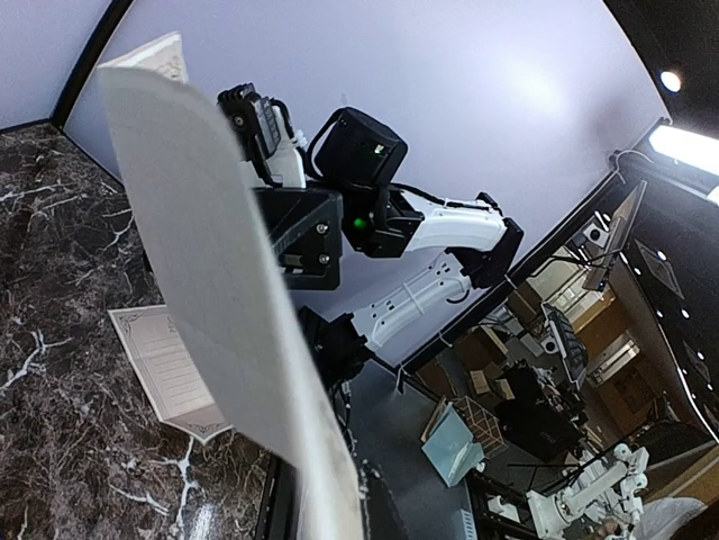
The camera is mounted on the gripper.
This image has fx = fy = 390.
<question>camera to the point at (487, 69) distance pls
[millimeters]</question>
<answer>618 mm</answer>
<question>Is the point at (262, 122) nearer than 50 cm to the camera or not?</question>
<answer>yes</answer>
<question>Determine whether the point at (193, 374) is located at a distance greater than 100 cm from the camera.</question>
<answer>no</answer>
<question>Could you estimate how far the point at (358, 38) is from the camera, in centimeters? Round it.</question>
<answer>61 cm</answer>
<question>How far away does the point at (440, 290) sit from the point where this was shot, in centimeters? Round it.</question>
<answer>58 cm</answer>
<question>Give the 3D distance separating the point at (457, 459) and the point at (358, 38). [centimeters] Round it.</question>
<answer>91 cm</answer>
